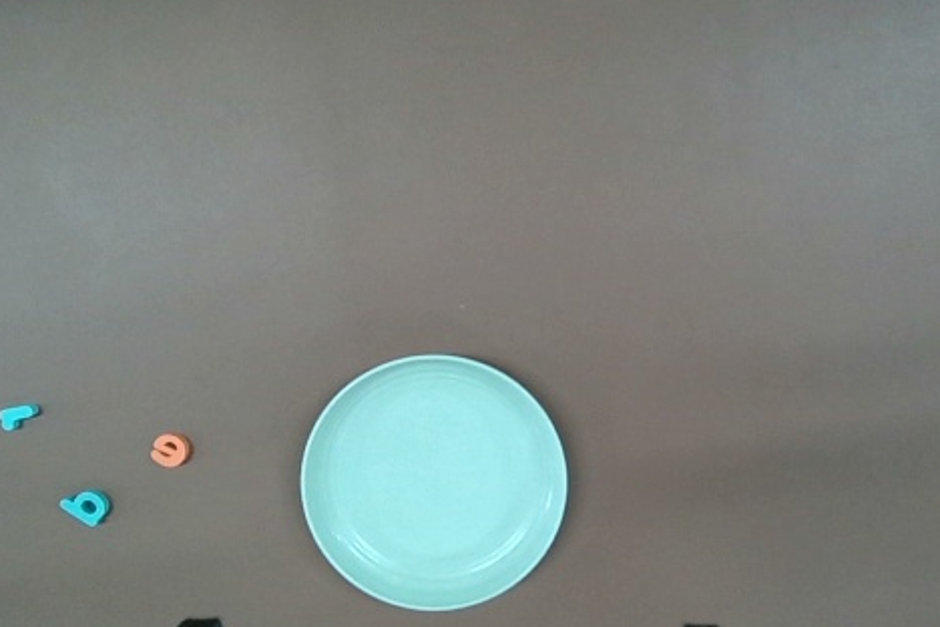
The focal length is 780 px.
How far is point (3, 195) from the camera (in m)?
0.57
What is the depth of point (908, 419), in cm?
60.3
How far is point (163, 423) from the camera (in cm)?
59.5
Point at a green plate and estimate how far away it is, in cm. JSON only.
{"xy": [432, 467], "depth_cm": 59.8}
